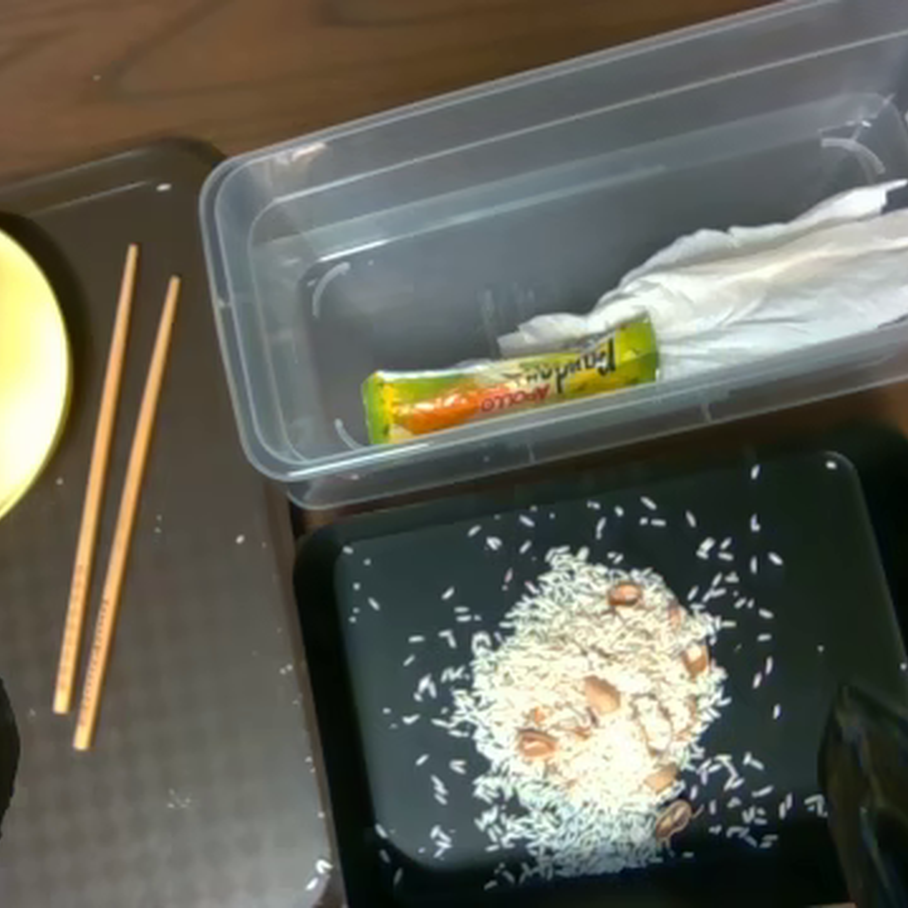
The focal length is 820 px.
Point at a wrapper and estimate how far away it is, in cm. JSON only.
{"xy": [508, 387], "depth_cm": 36.5}
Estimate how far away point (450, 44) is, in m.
0.427
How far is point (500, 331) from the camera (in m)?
0.399
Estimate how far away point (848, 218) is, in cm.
36.4
